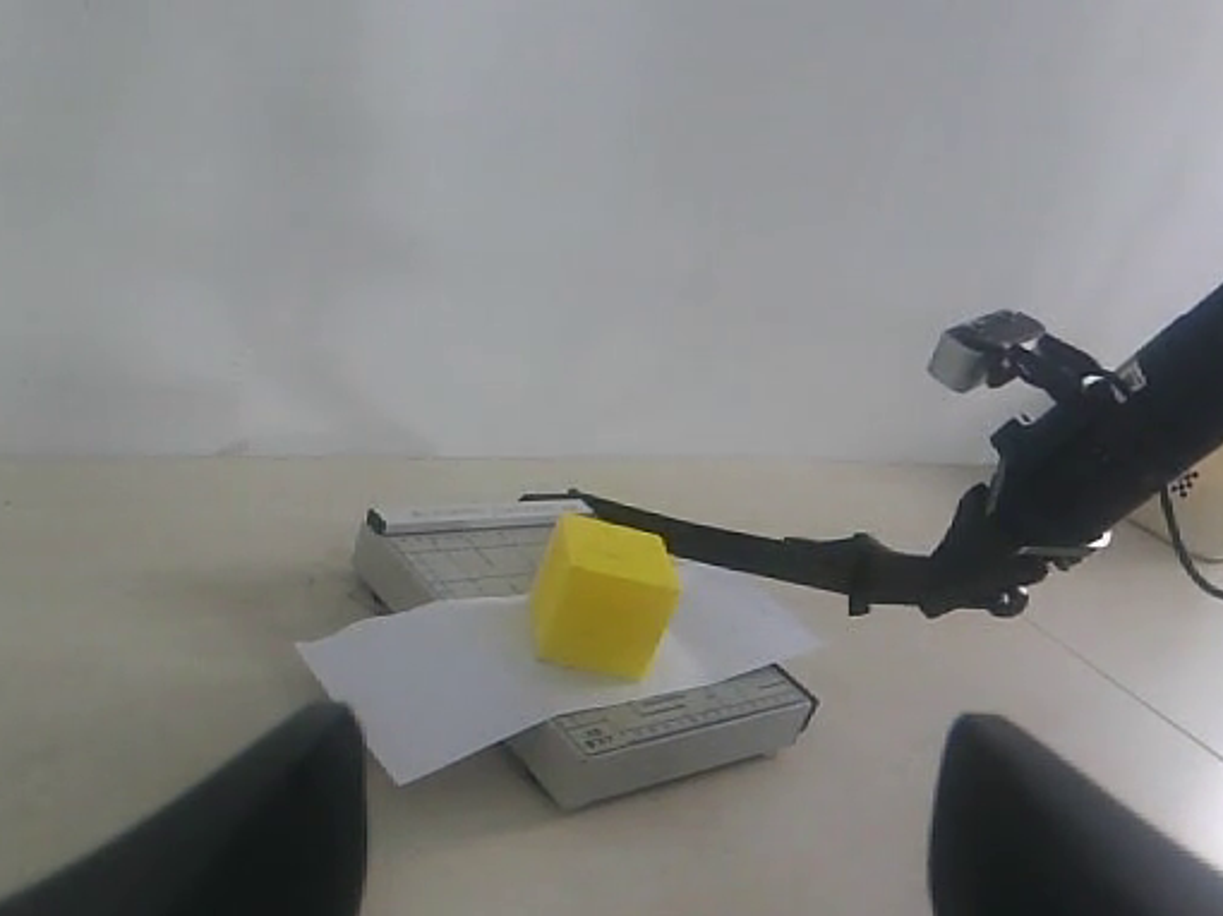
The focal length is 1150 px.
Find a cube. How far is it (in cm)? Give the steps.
Position in the image: (607, 581)
Endpoints: (585, 668), (622, 529)
Size in pixels = √((622 − 585)² + (668 − 529)²) = 144 px
Real size ≈ 7.8 cm
Depth = focal length × real size ÷ size in pixels = 1150 × 7.8 ÷ 144 = 62.3 cm
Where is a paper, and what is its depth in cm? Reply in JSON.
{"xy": [442, 682], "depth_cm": 57.4}
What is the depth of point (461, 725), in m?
0.557
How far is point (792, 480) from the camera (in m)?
1.100
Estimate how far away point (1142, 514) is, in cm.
137.0
